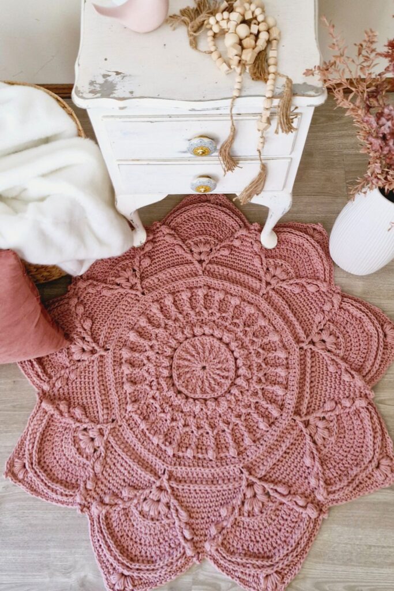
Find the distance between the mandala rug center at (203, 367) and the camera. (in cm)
171.9cm from the camera.
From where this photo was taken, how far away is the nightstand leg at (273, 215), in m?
I'd say 1.669m.
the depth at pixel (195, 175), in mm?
It's 1514mm away.
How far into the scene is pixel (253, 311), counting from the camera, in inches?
Estimated at 69.1in.
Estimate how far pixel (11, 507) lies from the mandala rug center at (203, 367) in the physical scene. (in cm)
They're about 58.6cm apart.
